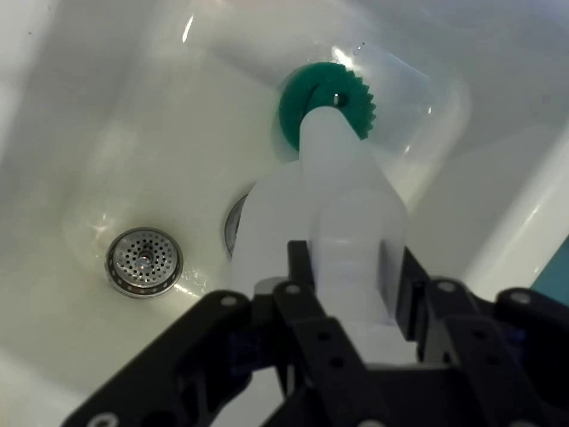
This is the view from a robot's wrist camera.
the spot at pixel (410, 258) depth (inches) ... 6
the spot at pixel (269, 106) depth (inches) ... 19
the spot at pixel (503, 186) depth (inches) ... 14
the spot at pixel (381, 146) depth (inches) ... 19
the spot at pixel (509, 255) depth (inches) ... 14
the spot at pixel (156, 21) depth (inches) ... 17
